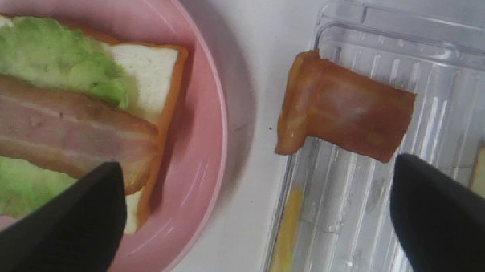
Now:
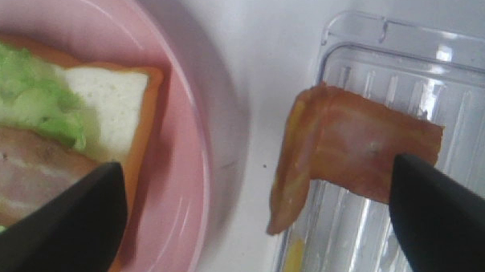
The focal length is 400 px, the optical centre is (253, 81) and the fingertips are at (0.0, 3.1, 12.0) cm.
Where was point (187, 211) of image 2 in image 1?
[207, 162]
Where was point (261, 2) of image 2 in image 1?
out of view
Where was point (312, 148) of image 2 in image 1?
[309, 102]
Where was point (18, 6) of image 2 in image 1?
out of view
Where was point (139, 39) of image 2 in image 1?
[170, 21]
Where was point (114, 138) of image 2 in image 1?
[150, 100]
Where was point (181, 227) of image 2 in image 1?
[201, 176]
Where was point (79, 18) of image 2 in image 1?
[120, 6]
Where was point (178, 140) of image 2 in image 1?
[200, 105]
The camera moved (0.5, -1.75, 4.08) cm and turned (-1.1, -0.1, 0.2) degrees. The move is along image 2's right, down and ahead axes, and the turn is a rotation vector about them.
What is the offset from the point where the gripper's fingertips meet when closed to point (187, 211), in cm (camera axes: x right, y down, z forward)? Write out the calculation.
Match in image 1: (207, 162)
Lens distortion: small
Corrected for the turn = (207, 162) rotated by (1.1, 0.1, -0.2) degrees = (208, 154)
Disparity in y = 154 − 211 = -57 px
Pixels from centre = 154 − 81 = 73 px
Depth = (focal length × move down − pixels from centre × move ahead) ÷ disparity = (400 × (-1.75) − 73 × 4.08) ÷ (-57) = (-700 − 297.84) ÷ (-57) = -997.84 ÷ (-57) = 17.5 cm
Right of the camera = (x − centre x) × depth ÷ focal length = (187 − 253) × 17.5 ÷ 400 = -2.9 cm
Down from the camera = (y − centre y) × depth ÷ focal length = (211 − 81) × 17.5 ÷ 400 = 5.7 cm
Offset = (right, down, depth) − fingertips = (-2.9, 5.7, 17.5) − (0.0, 3.1, 12.0) = (-2.9, 2.6, 5.5) cm
Between the fingers? no
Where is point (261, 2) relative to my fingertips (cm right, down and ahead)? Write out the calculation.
Match in image 1: out of view, so can't triangulate
Depth ≈ 18.7 cm
Right of the camera = (x − centre x) × depth ÷ focal length = (261 − 253) × 18.7 ÷ 400 = 0.4 cm
Down from the camera = (y − centre y) × depth ÷ focal length = (2 − 81) × 18.7 ÷ 400 = -3.7 cm
Offset = (right, down, depth) − fingertips = (0.4, -3.7, 18.7) − (0.0, 3.1, 12.0) = (0.4, -6.8, 6.7) cm
Between the fingers? no
